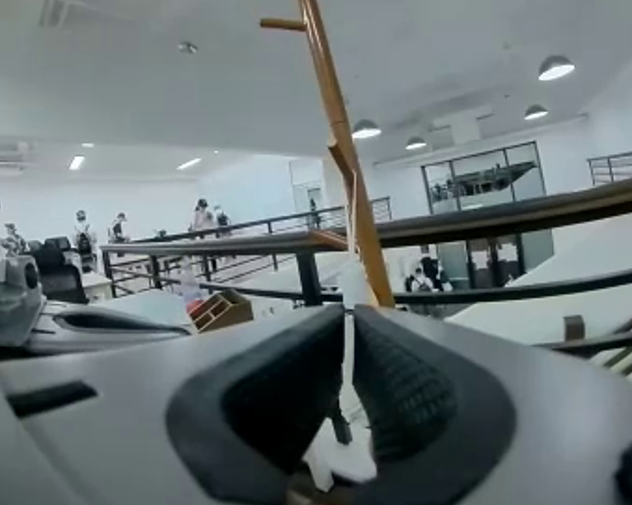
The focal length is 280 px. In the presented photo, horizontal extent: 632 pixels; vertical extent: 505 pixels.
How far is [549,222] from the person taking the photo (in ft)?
1.793

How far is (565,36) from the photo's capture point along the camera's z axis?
258.4 centimetres

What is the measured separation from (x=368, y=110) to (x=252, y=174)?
2.775m

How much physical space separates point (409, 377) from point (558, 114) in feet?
24.161

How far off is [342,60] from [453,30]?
69.70 inches

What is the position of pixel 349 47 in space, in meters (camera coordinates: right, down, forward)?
(0.442, -2.900, 3.293)

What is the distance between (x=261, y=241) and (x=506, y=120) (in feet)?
20.777

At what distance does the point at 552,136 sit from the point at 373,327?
7.340 metres

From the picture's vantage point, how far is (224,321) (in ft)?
2.640

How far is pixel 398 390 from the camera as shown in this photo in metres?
0.086

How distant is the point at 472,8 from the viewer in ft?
7.832

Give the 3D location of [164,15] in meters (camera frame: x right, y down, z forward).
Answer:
(-1.813, -2.488, 2.253)

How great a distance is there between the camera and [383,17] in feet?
8.834

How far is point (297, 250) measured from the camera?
100.5 cm

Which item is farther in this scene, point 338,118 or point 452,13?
point 452,13

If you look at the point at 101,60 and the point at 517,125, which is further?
the point at 517,125

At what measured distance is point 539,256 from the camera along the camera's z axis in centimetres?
577.4

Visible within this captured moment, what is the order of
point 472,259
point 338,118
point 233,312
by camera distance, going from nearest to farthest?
point 338,118
point 233,312
point 472,259

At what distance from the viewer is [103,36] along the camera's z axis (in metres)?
2.301

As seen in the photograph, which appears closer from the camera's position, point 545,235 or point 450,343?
point 450,343

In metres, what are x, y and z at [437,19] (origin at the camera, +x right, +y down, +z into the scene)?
(1.612, -3.027, 2.675)

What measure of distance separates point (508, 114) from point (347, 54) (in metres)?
3.920

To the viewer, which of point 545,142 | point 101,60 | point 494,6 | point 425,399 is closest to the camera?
point 425,399
